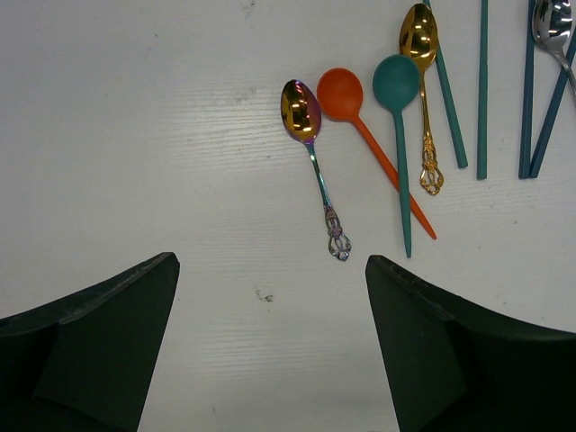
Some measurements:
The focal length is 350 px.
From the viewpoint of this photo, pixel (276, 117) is 32.1 centimeters away.
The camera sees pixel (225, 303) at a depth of 32.2 centimeters.
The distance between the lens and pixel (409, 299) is 9.9 centimeters.
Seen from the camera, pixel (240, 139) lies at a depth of 32.2 centimeters.
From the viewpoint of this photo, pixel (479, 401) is 6.6 centimeters away.
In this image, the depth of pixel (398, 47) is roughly 31.7 centimeters.
